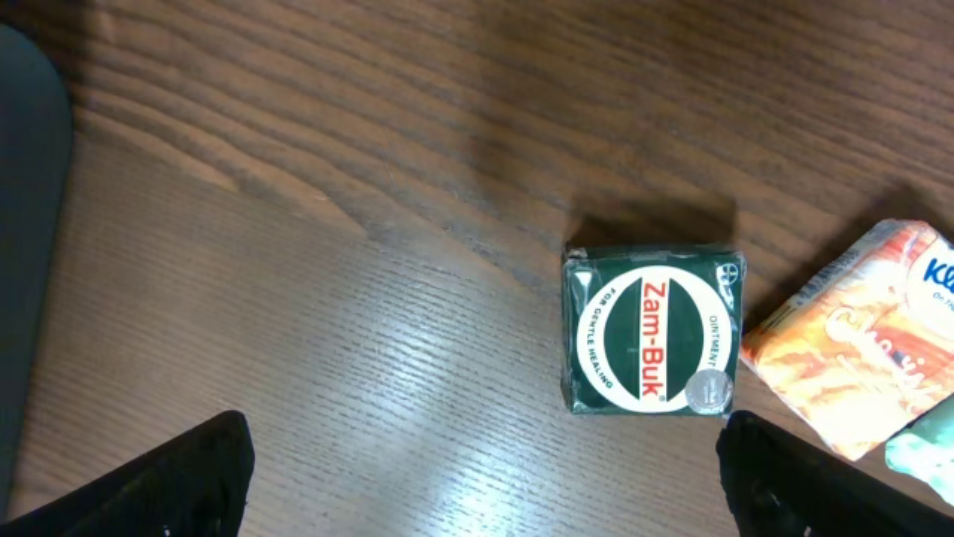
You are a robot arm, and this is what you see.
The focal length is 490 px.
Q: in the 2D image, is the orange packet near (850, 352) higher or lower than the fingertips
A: Higher.
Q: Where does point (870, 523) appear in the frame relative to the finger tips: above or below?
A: Below.
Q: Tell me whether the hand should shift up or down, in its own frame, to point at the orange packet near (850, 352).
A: Down.
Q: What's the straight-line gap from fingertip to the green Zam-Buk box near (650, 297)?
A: 10.1 cm.
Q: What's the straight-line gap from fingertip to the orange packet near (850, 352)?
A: 14.7 cm.
